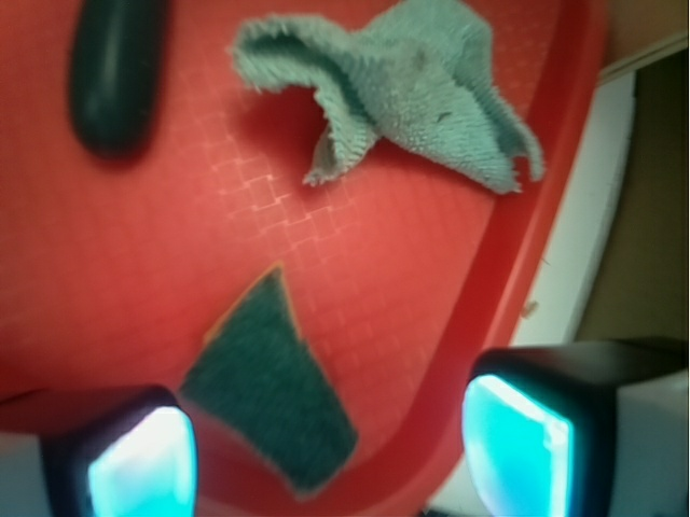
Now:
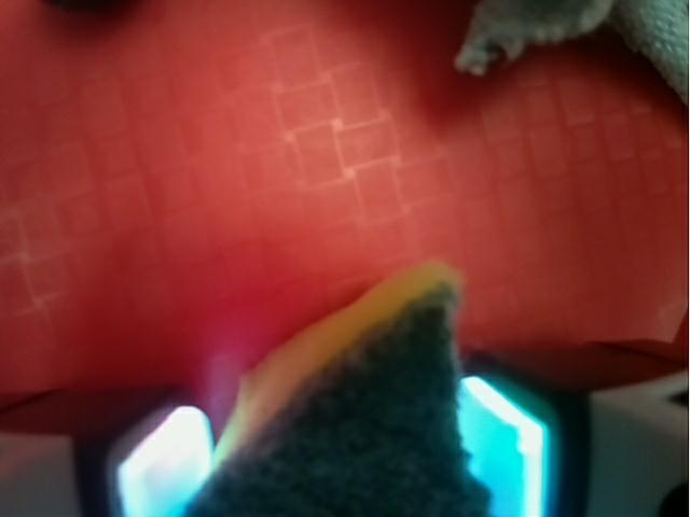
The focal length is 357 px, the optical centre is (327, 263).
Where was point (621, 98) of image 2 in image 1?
[405, 175]
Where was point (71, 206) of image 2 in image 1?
[120, 260]
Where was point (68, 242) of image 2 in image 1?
[119, 279]
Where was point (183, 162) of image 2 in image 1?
[178, 233]
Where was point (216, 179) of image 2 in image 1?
[195, 240]
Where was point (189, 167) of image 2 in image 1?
[181, 235]
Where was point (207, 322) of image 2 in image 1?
[196, 313]
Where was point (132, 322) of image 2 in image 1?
[156, 318]
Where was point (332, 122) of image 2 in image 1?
[252, 207]
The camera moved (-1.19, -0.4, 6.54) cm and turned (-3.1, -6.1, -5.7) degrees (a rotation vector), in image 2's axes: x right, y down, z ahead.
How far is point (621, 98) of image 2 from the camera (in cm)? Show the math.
Same point in image 1: (405, 175)
Lens distortion: too large to triangulate
Estimated depth ≈ 6.7 cm
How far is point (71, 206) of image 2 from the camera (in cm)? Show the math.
Same point in image 1: (120, 260)
Lens distortion: too large to triangulate
Estimated depth ≈ 6.0 cm
